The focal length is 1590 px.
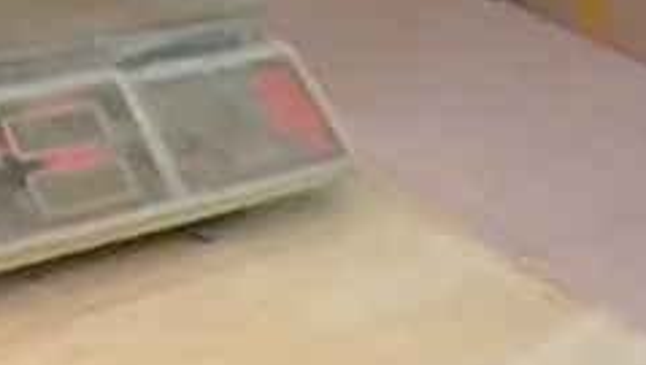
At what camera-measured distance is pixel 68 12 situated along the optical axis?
0.95 metres

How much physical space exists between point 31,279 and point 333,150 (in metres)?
0.24

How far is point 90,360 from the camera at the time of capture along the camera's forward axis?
0.78 m

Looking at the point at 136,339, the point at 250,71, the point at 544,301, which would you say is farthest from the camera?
the point at 250,71

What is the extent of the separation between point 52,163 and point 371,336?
20.0 cm

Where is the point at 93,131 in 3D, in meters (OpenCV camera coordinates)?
(-0.129, -0.029, 0.895)

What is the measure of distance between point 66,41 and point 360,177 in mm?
202

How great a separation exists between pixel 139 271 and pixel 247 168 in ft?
0.42

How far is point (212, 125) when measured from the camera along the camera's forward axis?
0.96m

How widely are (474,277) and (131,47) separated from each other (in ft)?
0.80

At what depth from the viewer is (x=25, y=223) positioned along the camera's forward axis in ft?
2.78

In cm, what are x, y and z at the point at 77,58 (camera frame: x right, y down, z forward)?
(-14.2, -7.2, 91.7)

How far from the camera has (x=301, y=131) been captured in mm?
1003

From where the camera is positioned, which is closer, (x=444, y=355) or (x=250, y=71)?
(x=444, y=355)

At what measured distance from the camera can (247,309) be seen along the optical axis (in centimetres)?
83.5

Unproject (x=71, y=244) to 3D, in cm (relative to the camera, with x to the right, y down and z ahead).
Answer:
(-13.7, 3.4, 86.1)

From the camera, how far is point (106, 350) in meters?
0.79

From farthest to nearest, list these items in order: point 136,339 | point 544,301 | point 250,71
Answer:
1. point 250,71
2. point 544,301
3. point 136,339

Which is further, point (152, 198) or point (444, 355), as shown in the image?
point (152, 198)

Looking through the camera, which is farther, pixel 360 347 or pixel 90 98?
pixel 90 98

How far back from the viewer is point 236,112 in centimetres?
97.7

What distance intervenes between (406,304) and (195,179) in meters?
0.16

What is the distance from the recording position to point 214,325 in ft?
2.67
